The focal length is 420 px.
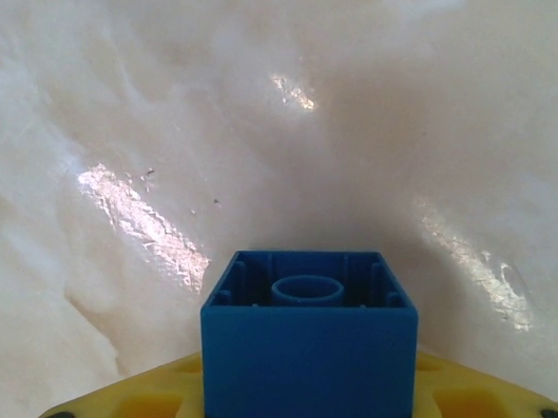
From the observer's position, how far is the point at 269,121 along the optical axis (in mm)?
89

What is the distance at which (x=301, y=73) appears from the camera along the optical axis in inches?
3.40

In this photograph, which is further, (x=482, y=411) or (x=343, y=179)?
(x=343, y=179)

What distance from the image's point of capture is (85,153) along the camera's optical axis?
0.316ft

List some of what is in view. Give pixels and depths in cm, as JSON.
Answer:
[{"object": "blue lego", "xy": [308, 355], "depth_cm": 5.9}]

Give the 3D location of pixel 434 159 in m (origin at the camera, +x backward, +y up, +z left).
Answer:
(-0.085, 0.010, -0.032)

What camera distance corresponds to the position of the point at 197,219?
95 millimetres

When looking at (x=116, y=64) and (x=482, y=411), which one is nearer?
(x=482, y=411)

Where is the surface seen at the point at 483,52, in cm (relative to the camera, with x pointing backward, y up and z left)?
(-8.0, 3.1, -4.1)

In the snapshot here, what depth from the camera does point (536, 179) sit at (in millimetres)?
82

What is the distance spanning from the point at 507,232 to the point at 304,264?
4.3cm

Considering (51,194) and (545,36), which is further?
(51,194)

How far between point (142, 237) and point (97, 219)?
0.038 ft

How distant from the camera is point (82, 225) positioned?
0.099 metres

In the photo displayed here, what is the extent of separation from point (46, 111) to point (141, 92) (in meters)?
0.023

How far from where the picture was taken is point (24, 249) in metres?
0.103

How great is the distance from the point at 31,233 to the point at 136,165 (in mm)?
32

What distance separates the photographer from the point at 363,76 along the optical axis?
85mm
